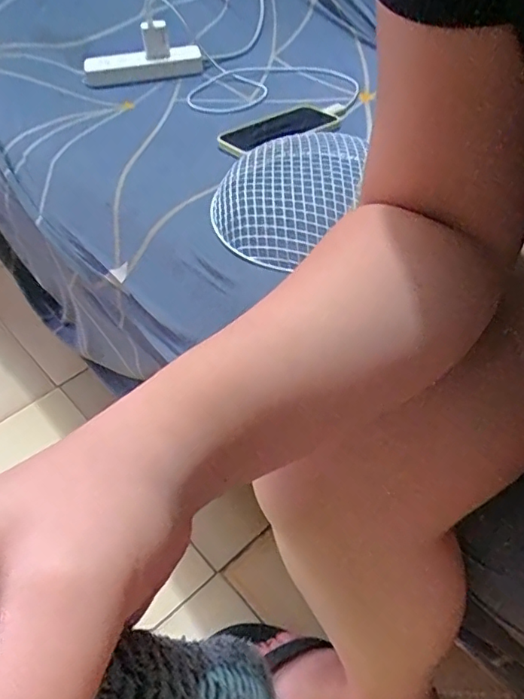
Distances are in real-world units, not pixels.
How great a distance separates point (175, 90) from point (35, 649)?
2.758 ft

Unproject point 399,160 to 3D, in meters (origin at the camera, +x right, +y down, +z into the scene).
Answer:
(0.076, -0.105, 0.295)

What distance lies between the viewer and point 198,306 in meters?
0.488

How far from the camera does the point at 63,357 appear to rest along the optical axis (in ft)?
3.630

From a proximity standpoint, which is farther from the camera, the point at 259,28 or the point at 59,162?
the point at 259,28

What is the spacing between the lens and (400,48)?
272 millimetres

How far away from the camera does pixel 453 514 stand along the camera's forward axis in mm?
332

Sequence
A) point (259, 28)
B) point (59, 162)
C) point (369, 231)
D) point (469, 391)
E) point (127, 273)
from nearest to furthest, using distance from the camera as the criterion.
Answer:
point (369, 231) → point (469, 391) → point (127, 273) → point (59, 162) → point (259, 28)

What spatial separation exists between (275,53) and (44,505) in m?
0.883

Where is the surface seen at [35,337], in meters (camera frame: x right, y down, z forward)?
(-0.487, -0.025, 1.142)

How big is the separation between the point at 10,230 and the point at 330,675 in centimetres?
74.9

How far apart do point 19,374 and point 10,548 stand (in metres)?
1.053

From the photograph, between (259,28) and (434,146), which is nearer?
(434,146)

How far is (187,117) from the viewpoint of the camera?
71.7 cm

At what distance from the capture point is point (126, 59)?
2.745 ft

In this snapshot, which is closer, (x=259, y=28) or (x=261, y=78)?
(x=261, y=78)

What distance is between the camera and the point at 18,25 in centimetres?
86.9

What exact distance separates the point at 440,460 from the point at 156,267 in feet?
1.067

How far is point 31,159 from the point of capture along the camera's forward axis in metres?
0.694

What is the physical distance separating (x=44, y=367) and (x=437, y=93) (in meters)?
0.986

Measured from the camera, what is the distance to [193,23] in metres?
0.888

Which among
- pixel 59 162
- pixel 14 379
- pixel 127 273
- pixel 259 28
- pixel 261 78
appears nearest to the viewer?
pixel 127 273

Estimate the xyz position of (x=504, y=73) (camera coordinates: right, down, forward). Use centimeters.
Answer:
(12.6, -14.3, 27.5)
